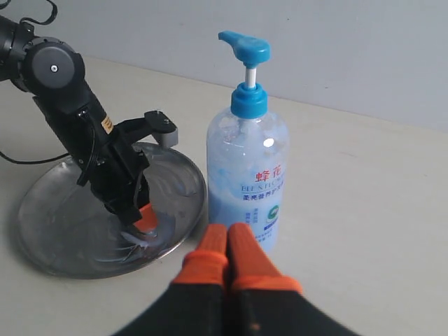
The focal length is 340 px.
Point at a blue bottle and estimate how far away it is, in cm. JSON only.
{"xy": [248, 136], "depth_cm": 33.9}
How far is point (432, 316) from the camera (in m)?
0.38
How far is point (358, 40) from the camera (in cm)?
61.5
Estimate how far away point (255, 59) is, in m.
0.31
